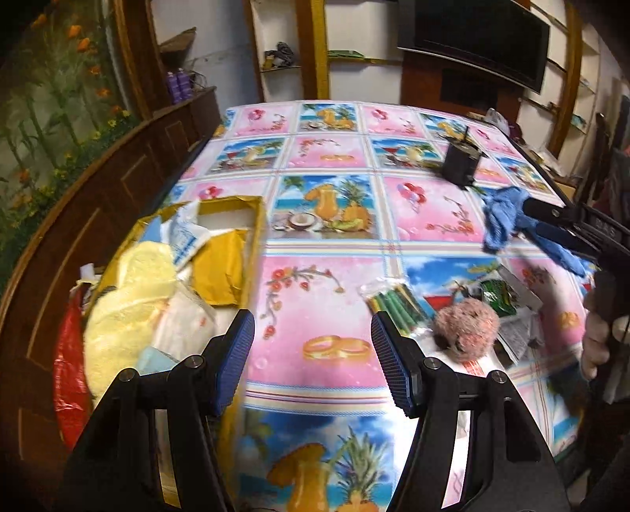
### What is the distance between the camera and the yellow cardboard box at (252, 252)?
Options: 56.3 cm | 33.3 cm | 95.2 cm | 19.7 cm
19.7 cm

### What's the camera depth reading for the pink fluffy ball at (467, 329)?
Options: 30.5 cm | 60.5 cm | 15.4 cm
15.4 cm

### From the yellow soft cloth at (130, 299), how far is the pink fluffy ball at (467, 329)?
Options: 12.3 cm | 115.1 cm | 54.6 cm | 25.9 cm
25.9 cm

